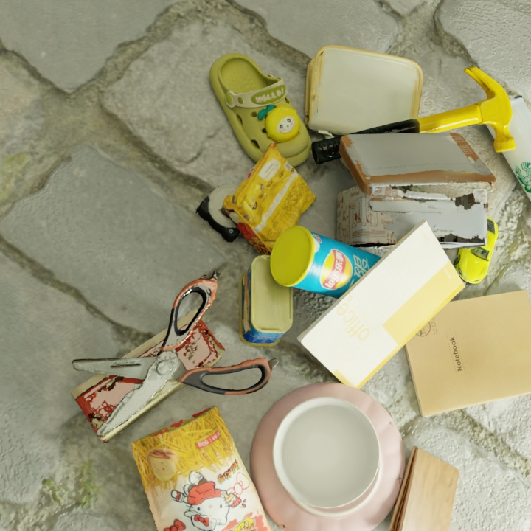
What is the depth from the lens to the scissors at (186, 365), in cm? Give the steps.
Edges: (72, 366), (218, 271)
Real size parallel to the image plane ≈ 19.1 cm
Apparent size = sqrt((218 - 72)^2 + (366 - 271)^2) = 174 px
Focal length ≈ 680 px
Distance from the camera = focal length * real size / apparent size = 680 * 19.1 / 174 = 74.6 cm
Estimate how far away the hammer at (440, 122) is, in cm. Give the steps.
Edges: (312, 144), (510, 131)
Real size parallel to the image plane ≈ 27.8 cm
Apparent size = sqrt((510 - 312)^2 + (144 - 131)^2) = 198 px
Distance from the camera = focal length * real size / apparent size = 680 * 27.8 / 198 = 95.5 cm
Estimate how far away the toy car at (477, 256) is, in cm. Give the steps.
Edges: (487, 217), (466, 282)
Real size parallel to the image plane ≈ 9.9 cm
Apparent size = sqrt((487 - 466)^2 + (282 - 217)^2) = 68 px
Distance from the camera = focal length * real size / apparent size = 680 * 9.9 / 68 = 99.0 cm
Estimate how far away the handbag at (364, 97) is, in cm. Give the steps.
Edges: (328, 45), (328, 161)
Real size parallel to the image plane ≈ 16.7 cm
Apparent size = 161 - 45 = 116 px
Distance from the camera = focal length * real size / apparent size = 680 * 16.7 / 116 = 97.9 cm
